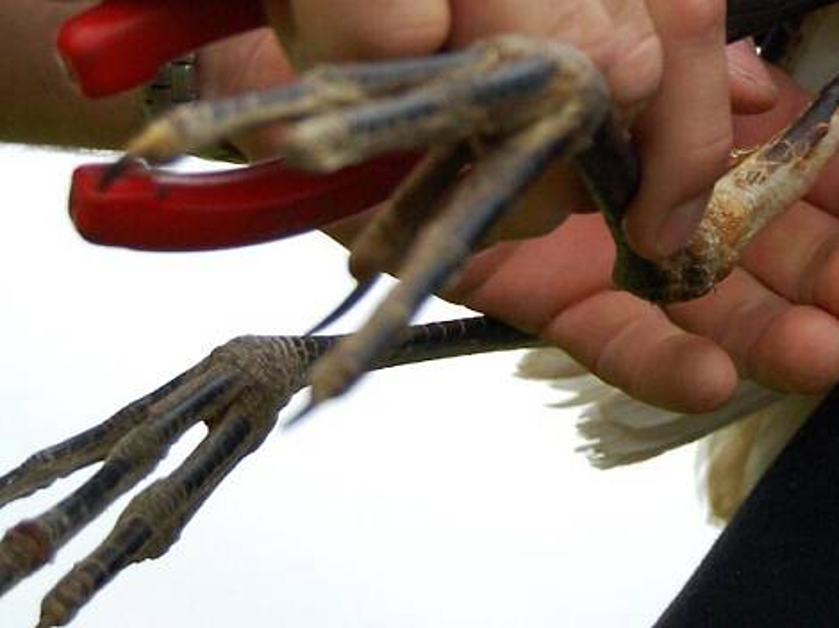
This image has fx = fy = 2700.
Looking at this photo, what's the depth of the metal tool? Answer: 542 mm.
Looking at this photo, what's the depth of the red rubber grip at (224, 202)? Answer: 532 mm.
